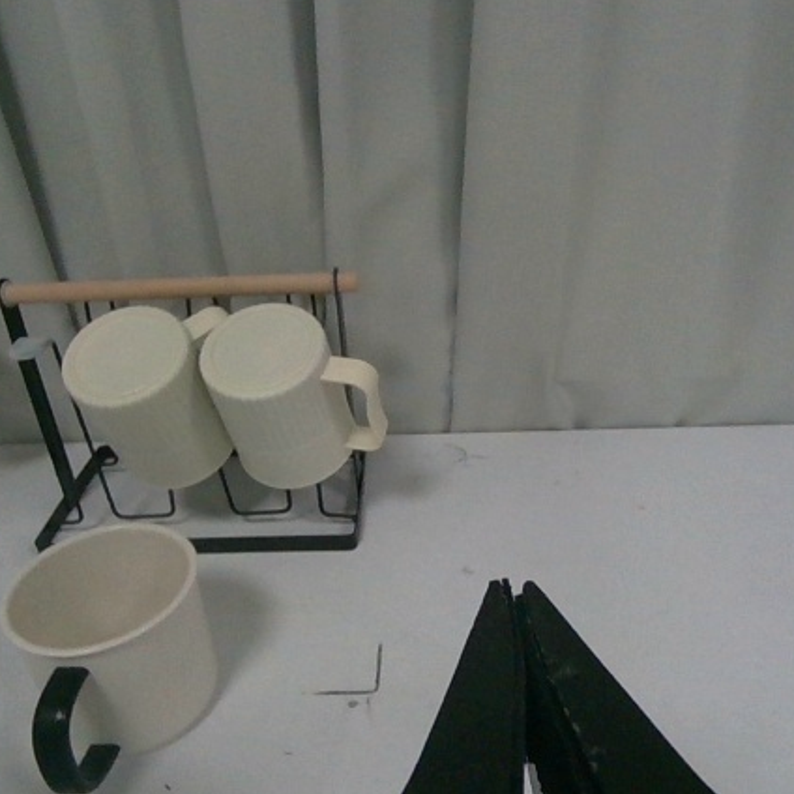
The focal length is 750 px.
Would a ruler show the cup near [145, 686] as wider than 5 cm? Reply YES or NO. YES.
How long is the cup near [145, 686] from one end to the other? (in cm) 11.8
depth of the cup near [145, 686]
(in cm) 35.6
